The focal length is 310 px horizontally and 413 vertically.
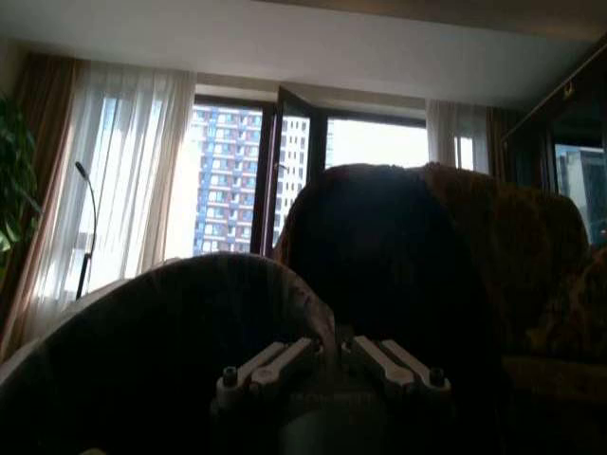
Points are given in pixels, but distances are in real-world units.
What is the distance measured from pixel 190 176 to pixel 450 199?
2.803m

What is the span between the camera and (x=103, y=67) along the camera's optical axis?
3164mm

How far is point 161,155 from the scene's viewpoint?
3.036 m

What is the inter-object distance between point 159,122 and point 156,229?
0.850 m

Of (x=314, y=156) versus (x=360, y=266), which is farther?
(x=314, y=156)

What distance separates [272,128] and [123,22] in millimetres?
1494

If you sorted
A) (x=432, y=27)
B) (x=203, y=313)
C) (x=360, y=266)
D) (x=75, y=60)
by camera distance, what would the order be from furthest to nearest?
(x=75, y=60), (x=432, y=27), (x=360, y=266), (x=203, y=313)

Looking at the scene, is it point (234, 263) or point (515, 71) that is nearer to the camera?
point (234, 263)

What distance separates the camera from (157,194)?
296.1 cm

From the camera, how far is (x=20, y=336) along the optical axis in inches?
106.43

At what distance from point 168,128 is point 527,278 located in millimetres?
3114

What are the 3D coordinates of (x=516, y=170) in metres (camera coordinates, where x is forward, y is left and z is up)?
(2.909, -2.023, 0.452)

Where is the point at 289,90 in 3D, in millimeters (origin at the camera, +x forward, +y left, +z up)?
(3199, 156, 1115)

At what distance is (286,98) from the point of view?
10.431 feet

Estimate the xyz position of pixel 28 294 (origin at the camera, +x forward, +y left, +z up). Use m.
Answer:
(2.777, 2.494, -0.416)

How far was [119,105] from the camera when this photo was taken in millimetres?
3171

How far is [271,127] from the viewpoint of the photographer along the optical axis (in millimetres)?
3386

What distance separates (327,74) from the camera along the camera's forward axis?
291.7 centimetres

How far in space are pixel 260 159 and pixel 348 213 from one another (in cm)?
298.8

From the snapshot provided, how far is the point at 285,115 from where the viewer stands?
3184 millimetres

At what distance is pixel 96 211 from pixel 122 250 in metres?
0.366

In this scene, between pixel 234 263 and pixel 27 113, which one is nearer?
pixel 234 263

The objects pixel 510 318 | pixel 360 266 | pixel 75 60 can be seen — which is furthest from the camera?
pixel 75 60
